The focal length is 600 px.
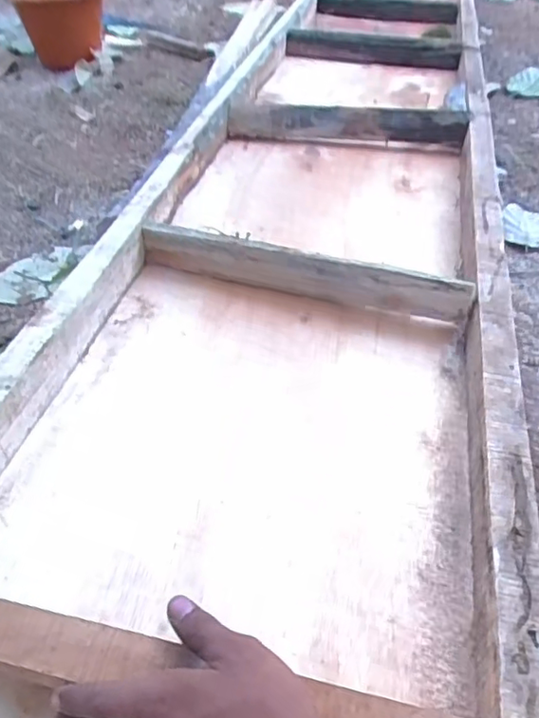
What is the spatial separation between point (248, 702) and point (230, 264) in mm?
560

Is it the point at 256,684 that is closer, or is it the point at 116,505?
the point at 256,684

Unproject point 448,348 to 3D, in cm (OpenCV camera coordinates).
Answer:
(20.1, -1.1, 68.5)

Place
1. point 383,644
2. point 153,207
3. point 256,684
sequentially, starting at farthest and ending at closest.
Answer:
point 153,207, point 383,644, point 256,684

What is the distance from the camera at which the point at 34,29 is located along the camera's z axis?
1482mm

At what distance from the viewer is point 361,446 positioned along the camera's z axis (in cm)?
58.4

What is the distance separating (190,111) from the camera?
4.204ft

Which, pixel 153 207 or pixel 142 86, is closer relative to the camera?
pixel 153 207

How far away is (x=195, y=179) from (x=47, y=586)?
0.691 meters

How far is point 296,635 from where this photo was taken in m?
0.440

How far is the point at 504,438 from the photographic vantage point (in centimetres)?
52.2

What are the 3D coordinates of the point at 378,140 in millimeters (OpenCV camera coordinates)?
(197, -396, 1120)

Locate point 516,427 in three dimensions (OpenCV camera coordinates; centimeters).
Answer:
(21.7, 6.0, 53.4)

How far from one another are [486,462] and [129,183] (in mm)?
799

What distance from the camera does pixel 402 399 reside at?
62.9 centimetres

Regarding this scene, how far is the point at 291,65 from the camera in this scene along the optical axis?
4.605 feet

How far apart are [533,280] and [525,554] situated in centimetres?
49.5

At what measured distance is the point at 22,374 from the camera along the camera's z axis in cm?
57.4

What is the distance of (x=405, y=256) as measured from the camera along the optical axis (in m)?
0.856

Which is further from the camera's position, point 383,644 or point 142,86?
point 142,86

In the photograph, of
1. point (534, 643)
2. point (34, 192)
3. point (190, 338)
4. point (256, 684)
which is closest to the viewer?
point (256, 684)

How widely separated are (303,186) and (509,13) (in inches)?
58.06

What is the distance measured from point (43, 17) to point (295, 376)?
4.222ft
